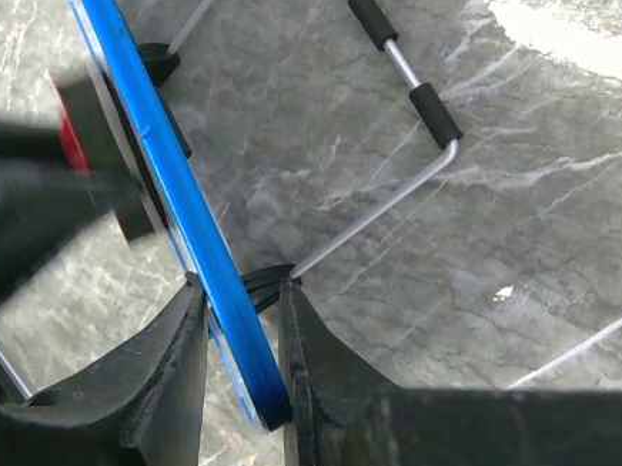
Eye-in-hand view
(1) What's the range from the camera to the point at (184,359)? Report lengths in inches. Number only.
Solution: 4.2
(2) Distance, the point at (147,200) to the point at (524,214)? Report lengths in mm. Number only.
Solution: 143
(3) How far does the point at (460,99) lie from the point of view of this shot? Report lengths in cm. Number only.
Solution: 22.8
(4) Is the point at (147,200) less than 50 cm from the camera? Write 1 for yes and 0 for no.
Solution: 1
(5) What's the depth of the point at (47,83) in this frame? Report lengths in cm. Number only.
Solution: 41.3
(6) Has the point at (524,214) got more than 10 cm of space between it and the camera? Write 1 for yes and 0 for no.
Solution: 1
